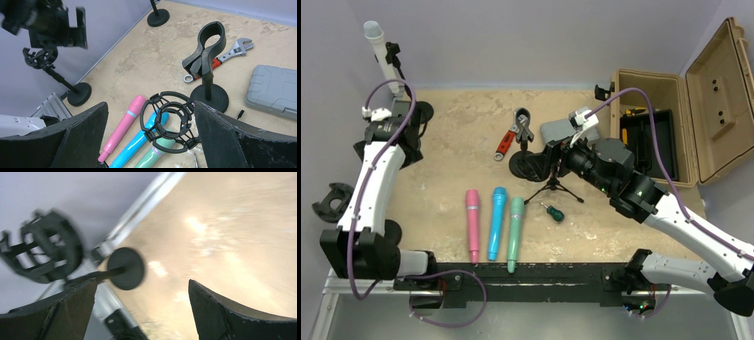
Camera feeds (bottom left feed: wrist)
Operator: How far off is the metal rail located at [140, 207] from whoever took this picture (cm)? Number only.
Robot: 37
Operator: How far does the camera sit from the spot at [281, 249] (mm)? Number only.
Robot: 272
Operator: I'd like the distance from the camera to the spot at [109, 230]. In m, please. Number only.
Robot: 0.42
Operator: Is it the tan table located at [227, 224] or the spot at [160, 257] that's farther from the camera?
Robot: spot at [160, 257]
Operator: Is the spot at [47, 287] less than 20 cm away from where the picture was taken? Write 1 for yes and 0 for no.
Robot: 0
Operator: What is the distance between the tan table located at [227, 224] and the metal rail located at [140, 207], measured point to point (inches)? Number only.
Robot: 8
